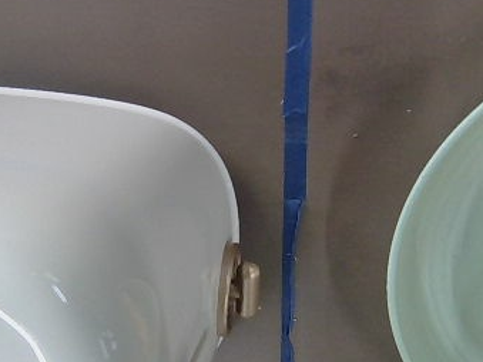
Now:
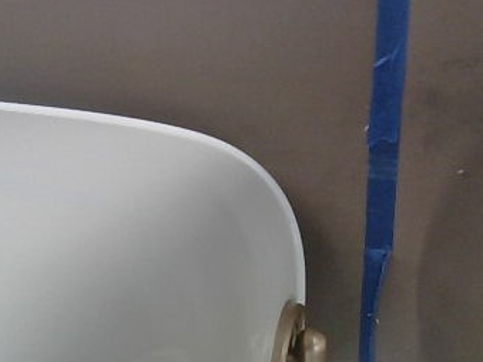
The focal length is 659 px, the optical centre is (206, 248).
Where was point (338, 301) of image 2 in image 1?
[264, 244]
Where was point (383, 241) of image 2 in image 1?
[298, 193]
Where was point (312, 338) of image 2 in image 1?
[249, 268]
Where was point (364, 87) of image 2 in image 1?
[279, 69]
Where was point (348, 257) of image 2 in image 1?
[271, 207]
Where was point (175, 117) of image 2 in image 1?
[124, 96]
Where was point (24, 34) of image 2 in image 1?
out of view
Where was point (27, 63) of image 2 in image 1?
out of view
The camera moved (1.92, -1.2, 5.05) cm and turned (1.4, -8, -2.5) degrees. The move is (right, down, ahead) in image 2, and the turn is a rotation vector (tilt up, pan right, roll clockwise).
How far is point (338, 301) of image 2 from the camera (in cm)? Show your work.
Match in image 1: (264, 244)
Lens distortion: small
Without the rotation = (264, 244) rotated by (-1.4, 8, 2.5) degrees = (358, 265)
Disparity in y = 265 - 301 = -36 px
Pixels from centre = 265 - 248 = 17 px
Depth = (focal length * move down - pixels from centre * move ahead) / disparity = (659 * (-1.2) - 17 * 5.05) / (-36) = (-790.8 - 85.85) / (-36) = -876.65 / (-36) = 24.4 cm
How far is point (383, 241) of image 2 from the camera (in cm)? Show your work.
Match in image 1: (298, 193)
Lens distortion: small
Without the rotation = (298, 193) rotated by (-1.4, 8, 2.5) degrees = (396, 214)
Disparity in y = 214 - 241 = -27 px
Pixels from centre = 214 - 248 = -34 px
Depth = (focal length * move down - pixels from centre * move ahead) / disparity = (659 * (-1.2) - (-34) * 5.05) / (-27) = (-790.8 - (-171.7)) / (-27) = -619.1 / (-27) = 22.9 cm
